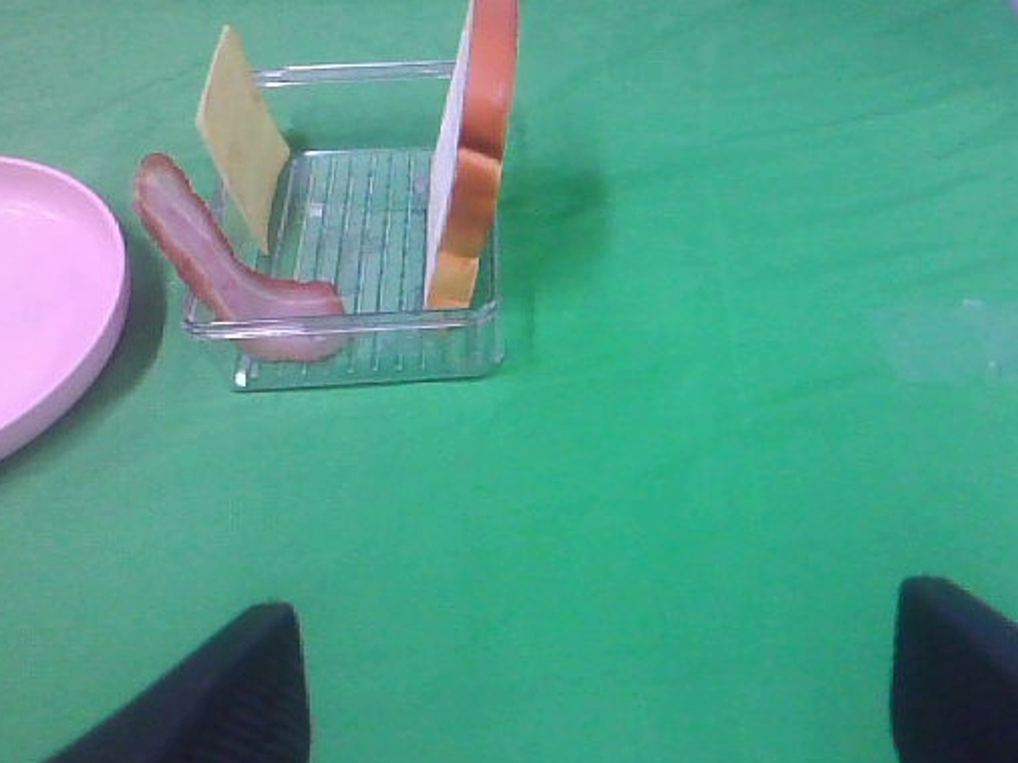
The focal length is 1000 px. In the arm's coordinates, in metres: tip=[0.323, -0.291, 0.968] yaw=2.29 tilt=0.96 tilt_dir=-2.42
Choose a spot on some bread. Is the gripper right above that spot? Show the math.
Bread: pixel (473, 154)
Spot straight below the gripper: below the picture
Offset right in the picture ≈ -0.038 m
Offset up in the picture ≈ 0.269 m
Picture right, in the arm's axes = (cos(yaw), sin(yaw)) = (cos(2.29), sin(2.29)) = (-0.659, 0.752)
Picture up, in the arm's axes = (-sin(yaw), cos(yaw)) = (-0.752, -0.659)
Move = offset right × picture right + offset up × picture up = -0.038 × (-0.659, 0.752) + 0.269 × (-0.752, -0.659) = (-0.177, -0.206) m
New position = tip + move = (0.323, -0.291) + (-0.177, -0.206) = (0.146, -0.497) m
Distance to move = √((-0.177)² + (-0.206)²) = 0.272 m
Lined up (within 0.02 m)? 0.272 ≥ 0.02, so no
